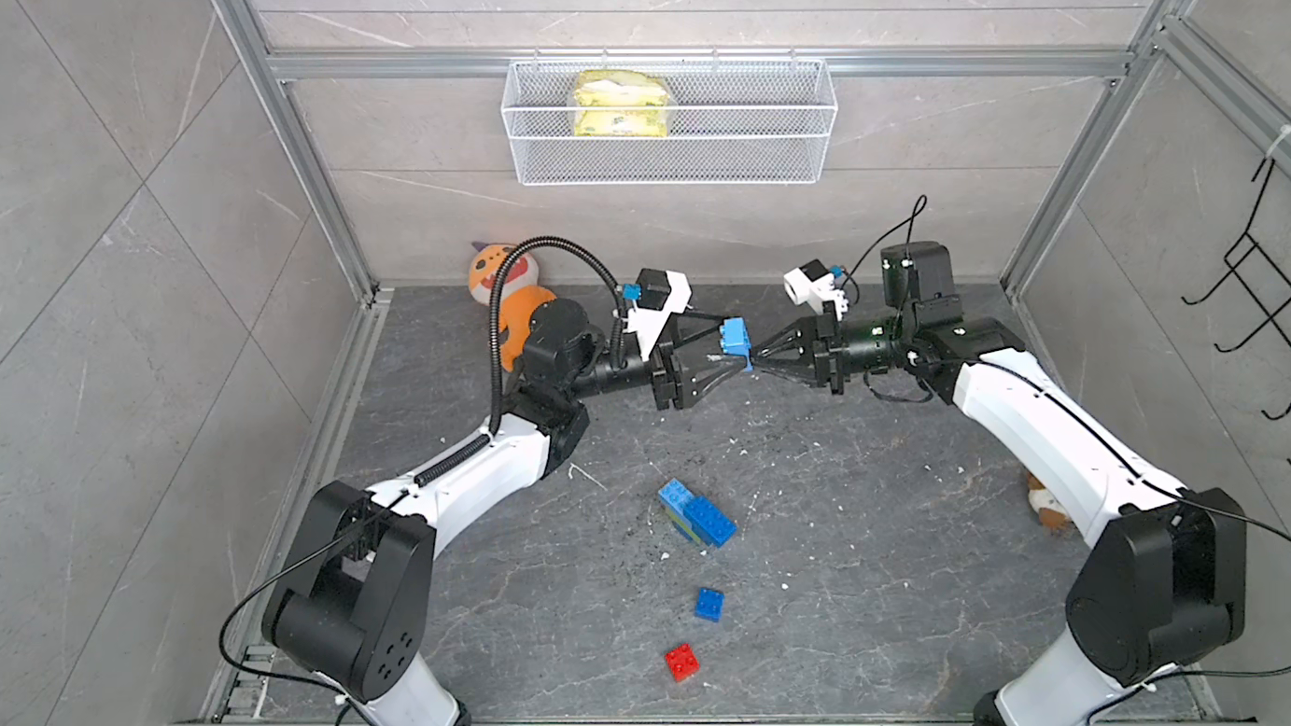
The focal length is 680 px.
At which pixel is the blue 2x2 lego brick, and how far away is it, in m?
(709, 605), 0.850 m
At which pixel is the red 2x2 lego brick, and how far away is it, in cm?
(682, 661), 81.2 cm
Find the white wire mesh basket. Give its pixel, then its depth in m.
(604, 123), 0.883 m
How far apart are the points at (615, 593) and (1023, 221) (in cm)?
91.4
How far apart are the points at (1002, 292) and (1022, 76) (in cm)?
42.3
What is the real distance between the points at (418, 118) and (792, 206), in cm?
60.7
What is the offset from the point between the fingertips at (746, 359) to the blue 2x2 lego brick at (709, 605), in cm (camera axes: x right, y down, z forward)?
-3.2, 30.9, 10.0
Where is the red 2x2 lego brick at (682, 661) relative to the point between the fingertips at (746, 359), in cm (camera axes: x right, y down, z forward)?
-6.7, 36.2, 6.2
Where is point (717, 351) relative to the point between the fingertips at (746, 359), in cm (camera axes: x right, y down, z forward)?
-3.6, -1.0, -4.6
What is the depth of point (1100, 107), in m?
0.994
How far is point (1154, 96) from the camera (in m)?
0.939
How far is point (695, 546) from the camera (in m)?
0.910
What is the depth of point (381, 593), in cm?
45.5
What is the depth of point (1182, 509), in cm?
47.2
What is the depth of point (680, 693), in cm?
80.4
